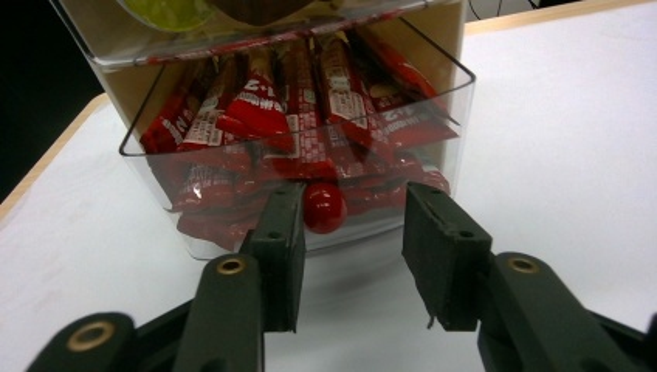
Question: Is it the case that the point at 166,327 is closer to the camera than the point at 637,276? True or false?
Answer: True.

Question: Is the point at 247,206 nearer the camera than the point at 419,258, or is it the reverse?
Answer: The point at 419,258.

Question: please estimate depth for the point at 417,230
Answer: ~9.2 cm.

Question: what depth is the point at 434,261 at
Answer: ~8.1 cm.

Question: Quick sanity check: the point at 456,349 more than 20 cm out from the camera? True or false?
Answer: False.

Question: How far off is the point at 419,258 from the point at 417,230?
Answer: ~0.8 cm.

